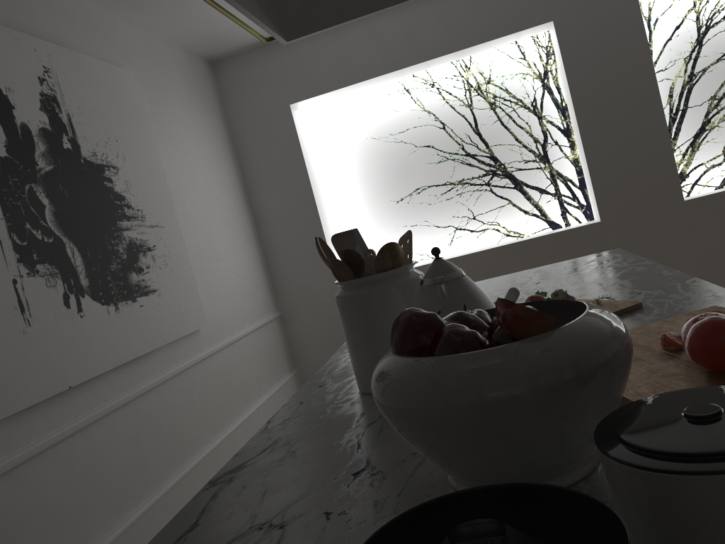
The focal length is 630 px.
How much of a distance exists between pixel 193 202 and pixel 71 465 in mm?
1716

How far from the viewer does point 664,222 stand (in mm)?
3835

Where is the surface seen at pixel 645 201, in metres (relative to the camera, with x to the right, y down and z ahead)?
(1.73, -0.43, 3.84)

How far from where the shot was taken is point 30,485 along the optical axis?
1.95m

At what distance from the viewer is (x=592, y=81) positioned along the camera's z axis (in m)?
3.82

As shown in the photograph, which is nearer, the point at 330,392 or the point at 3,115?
the point at 330,392

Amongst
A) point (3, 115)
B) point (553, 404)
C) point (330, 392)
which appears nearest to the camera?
point (553, 404)

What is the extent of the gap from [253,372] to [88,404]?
1472 millimetres

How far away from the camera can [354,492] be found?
723mm

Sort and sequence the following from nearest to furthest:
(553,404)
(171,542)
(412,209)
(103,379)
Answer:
(553,404) < (171,542) < (103,379) < (412,209)

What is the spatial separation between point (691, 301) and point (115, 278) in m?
2.13

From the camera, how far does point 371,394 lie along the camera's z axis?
1.13 metres

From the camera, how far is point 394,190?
14.9 ft

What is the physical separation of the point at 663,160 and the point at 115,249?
3.13 m

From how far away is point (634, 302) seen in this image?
4.12 ft

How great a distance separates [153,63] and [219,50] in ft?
2.39

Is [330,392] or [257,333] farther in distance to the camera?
[257,333]

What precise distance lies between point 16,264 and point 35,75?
2.62 ft

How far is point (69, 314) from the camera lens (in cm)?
225

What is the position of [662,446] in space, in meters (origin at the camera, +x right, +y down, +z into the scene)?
(0.20, 0.12, 0.43)

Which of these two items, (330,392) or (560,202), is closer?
(330,392)

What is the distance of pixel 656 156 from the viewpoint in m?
3.80

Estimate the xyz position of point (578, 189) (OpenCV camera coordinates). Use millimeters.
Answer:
(1480, -564, 4295)
